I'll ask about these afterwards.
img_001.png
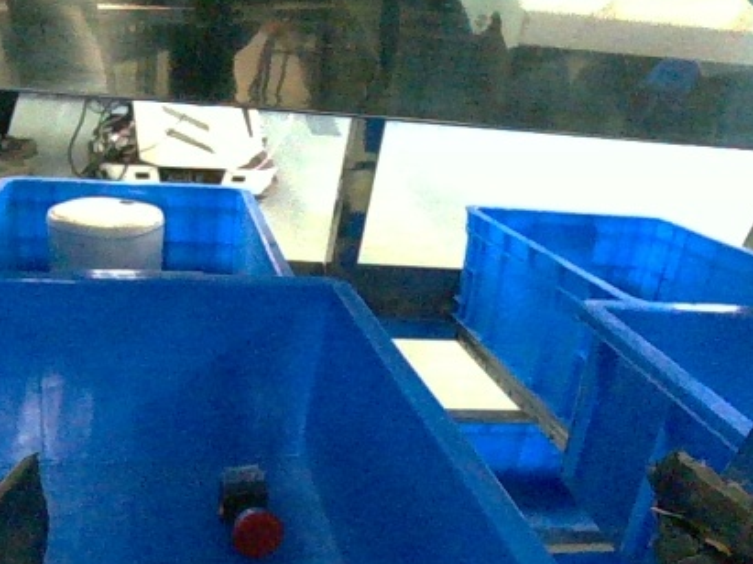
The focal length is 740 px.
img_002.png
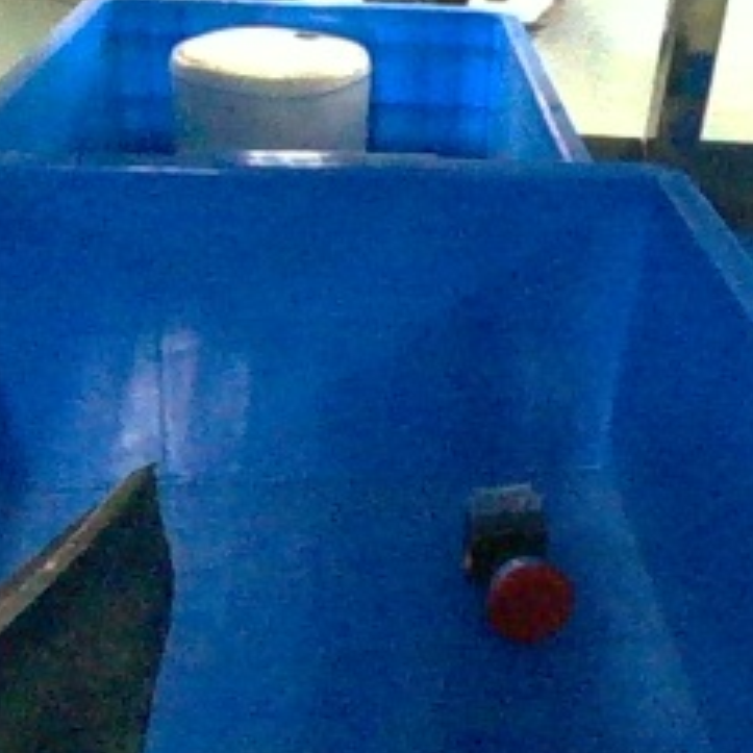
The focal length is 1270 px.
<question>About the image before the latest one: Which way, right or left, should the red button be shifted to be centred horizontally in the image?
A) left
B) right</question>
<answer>B</answer>
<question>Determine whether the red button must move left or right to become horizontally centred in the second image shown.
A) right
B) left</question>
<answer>B</answer>
